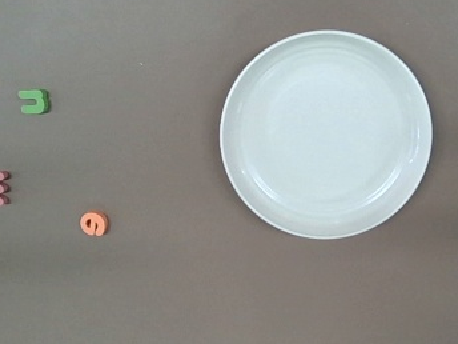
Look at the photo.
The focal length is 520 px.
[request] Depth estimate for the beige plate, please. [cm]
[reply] 50.1cm
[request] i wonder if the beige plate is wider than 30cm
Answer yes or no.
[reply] No
